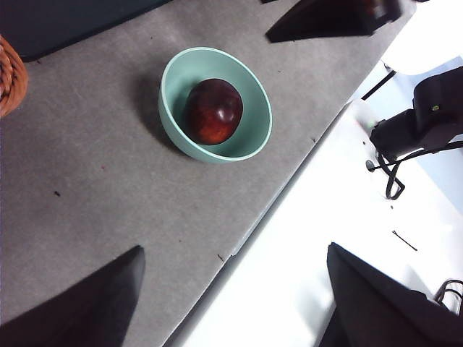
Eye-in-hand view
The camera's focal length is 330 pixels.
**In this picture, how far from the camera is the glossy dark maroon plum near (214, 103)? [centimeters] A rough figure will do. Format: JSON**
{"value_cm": 31}

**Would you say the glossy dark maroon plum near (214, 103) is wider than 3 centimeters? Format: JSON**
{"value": true}

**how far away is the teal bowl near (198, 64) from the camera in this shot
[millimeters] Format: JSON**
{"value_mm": 344}

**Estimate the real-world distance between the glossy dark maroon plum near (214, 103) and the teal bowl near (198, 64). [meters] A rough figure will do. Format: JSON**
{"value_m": 0.06}

